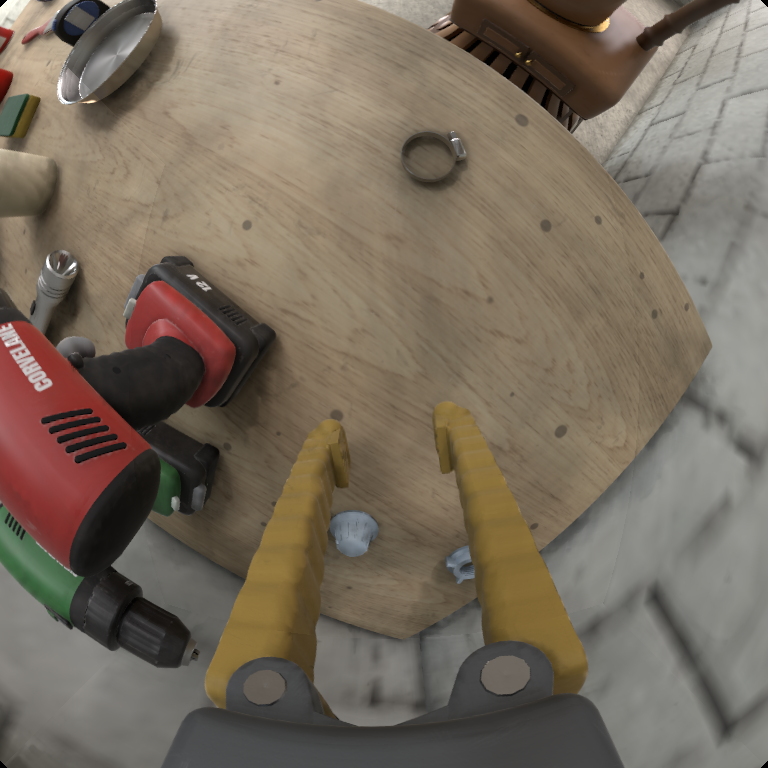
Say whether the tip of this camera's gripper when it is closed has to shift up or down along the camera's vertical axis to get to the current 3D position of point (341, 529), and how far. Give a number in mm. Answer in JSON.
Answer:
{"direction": "down", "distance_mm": 110}

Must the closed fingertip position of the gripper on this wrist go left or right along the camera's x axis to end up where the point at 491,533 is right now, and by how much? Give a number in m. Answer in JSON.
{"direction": "right", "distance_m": 0.028}

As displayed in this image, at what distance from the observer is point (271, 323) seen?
255 millimetres

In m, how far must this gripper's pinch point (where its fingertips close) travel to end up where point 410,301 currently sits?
0.108

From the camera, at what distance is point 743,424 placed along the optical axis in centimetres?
20.7

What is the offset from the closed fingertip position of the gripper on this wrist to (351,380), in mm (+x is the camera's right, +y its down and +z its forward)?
(-32, -43, 43)

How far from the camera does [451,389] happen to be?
10.86 inches

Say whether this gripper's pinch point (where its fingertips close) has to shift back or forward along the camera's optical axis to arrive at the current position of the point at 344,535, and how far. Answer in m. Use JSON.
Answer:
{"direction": "forward", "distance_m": 0.072}

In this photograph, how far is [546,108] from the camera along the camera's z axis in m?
0.481

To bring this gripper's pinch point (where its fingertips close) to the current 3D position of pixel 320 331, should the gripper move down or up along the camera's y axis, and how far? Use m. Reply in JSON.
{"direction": "up", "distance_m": 0.083}

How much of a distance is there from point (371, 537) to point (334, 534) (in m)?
0.041

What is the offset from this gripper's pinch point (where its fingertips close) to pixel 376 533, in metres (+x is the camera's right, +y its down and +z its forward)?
(-0.013, 0.123, 0.099)

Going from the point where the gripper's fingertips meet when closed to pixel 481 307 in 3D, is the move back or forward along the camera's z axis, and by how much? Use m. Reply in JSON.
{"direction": "forward", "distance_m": 0.021}

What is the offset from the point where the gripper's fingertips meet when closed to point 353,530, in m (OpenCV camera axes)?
(-0.036, 0.109, 0.076)

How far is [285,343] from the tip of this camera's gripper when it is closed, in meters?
0.118

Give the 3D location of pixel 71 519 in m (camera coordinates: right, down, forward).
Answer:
(-0.098, 0.043, 0.061)

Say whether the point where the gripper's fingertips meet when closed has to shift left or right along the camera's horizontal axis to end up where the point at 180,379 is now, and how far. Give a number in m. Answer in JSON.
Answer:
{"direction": "left", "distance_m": 0.123}

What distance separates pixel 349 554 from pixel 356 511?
1.85 inches

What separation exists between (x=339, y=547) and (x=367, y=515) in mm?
45

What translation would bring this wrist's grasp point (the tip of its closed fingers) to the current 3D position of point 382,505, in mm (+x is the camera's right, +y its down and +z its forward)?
(-6, 86, 90)
